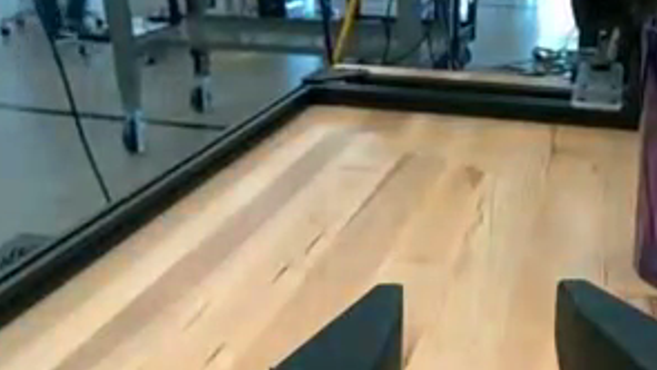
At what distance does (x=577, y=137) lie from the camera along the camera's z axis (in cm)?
68.9

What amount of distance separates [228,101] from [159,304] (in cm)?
304.6

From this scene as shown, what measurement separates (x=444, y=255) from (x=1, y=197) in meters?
2.448

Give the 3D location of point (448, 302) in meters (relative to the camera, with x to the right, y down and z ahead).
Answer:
(0.073, 0.070, 0.427)

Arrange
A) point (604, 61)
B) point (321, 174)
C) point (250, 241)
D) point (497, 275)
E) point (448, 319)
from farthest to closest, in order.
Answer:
point (604, 61)
point (321, 174)
point (250, 241)
point (497, 275)
point (448, 319)

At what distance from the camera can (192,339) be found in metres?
0.407

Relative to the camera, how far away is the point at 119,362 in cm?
39.2

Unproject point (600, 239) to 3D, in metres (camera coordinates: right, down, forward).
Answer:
(0.192, 0.038, 0.489)

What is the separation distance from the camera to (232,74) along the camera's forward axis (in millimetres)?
3837

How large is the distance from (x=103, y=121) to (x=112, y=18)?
47.1cm

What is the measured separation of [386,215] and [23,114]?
3.257 meters

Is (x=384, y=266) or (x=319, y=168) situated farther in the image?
(x=319, y=168)

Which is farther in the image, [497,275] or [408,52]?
[408,52]

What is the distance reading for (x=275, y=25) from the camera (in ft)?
10.453

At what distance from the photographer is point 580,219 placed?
20.48 inches

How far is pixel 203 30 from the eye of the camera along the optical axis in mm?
3270

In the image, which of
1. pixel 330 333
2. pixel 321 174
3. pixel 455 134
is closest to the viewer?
pixel 330 333

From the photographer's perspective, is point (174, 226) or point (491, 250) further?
point (174, 226)

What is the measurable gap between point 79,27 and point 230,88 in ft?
3.518

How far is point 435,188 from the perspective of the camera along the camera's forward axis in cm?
58.6

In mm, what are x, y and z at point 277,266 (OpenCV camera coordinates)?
(-32, 53, 480)

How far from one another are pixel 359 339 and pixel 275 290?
37.1 cm

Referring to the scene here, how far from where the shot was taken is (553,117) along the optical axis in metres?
0.727
